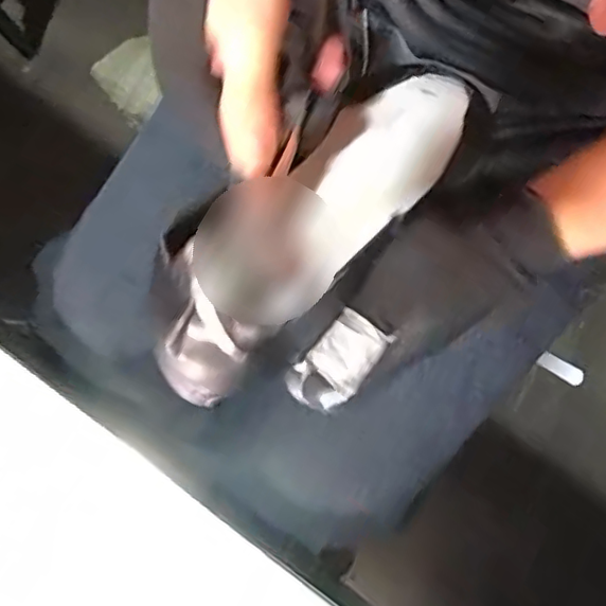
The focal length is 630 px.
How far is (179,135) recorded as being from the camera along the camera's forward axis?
401mm

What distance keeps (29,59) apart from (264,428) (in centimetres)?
104.3

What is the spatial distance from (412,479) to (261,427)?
0.096 m

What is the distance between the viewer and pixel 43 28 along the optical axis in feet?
3.772

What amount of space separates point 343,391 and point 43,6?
1.147 m

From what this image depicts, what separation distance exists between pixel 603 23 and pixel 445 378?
8.88 inches

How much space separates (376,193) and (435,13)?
0.604ft

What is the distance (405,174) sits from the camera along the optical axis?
1.074 feet

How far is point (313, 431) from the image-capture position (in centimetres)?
38.9

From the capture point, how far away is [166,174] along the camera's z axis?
404 mm

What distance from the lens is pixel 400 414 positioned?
39.3cm

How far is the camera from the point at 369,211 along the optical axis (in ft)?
1.019

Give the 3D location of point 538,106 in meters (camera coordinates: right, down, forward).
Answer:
(0.166, -0.138, 0.417)

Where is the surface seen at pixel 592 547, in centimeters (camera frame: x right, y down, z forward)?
(51.8, 42.1, 117.5)

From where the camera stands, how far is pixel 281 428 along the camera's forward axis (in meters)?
0.395

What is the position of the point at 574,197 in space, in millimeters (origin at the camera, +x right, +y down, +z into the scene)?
(134, -52, 297)

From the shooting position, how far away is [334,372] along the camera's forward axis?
29.3cm
